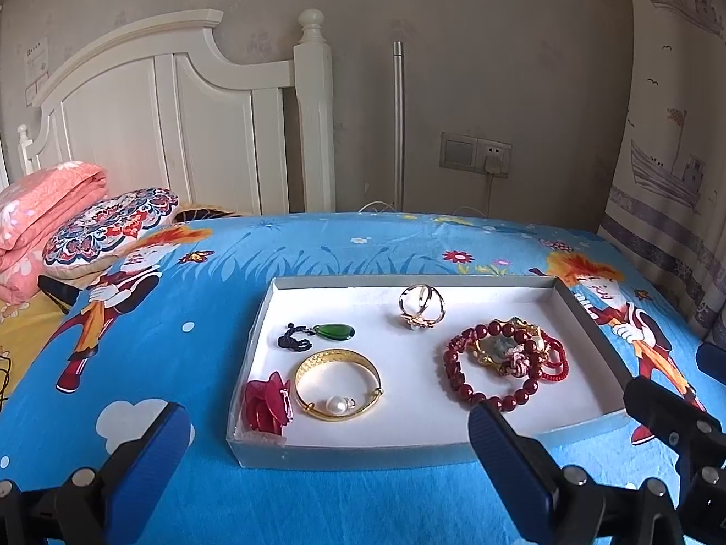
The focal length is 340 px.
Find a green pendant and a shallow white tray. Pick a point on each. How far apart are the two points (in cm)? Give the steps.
Green pendant: pixel (335, 332), depth ≈ 28.3 cm
Shallow white tray: pixel (417, 424), depth ≈ 21.3 cm
Gap in the image plane ≈ 7.9 cm
Depth gap = 28.3 - 21.3 = 7.0 cm
Distance = √(gap in the image plane² + depth gap²) = √(7.9² + 7.0²) = 10.6 cm
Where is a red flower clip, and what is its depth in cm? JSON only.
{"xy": [264, 399], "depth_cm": 18.8}
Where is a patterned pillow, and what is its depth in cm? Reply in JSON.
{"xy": [90, 240], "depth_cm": 57.8}
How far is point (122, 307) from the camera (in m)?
0.336
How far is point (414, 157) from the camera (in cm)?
75.9
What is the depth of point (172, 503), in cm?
16.9
